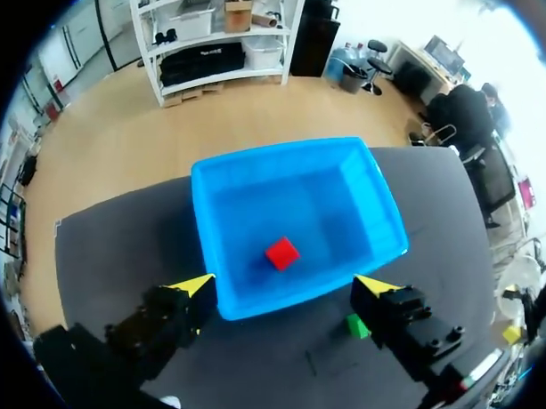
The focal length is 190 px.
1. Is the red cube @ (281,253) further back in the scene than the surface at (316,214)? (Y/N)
N
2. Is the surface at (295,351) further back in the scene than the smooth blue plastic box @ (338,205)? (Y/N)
N
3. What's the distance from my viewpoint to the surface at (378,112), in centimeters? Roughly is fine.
approx. 150 centimeters
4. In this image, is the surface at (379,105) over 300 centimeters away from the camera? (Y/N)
N
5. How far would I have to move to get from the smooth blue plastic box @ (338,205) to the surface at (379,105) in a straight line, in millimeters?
approx. 1961 millimeters
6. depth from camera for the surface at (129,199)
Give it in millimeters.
approx. 245 millimeters
